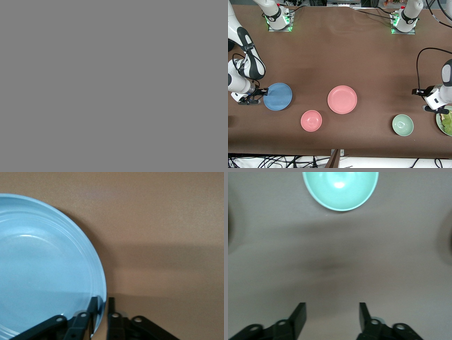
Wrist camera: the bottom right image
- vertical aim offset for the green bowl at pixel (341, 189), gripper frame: up by 7.7 inches
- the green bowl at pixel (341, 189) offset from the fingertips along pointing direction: 5.6 inches
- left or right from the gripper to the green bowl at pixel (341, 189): right
